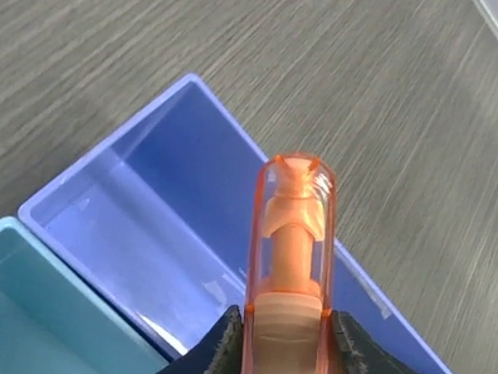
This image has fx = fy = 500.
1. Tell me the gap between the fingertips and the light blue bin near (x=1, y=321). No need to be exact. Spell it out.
Ten centimetres.
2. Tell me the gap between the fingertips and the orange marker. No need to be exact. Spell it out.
Two centimetres.
